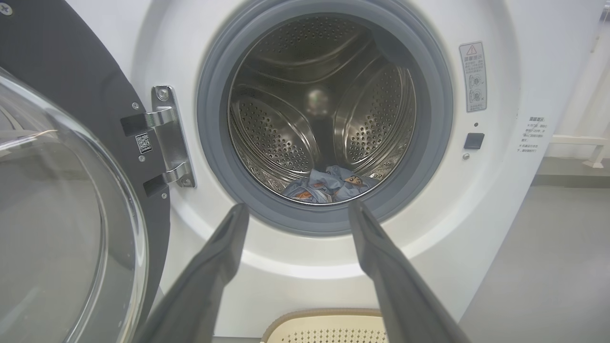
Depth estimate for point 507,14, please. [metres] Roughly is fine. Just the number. 0.23
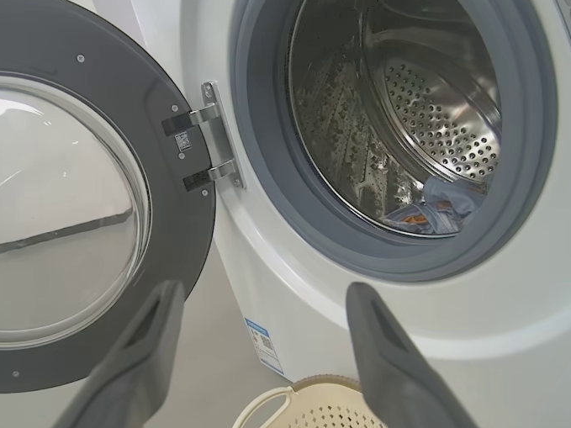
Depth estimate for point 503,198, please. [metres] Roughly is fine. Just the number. 0.32
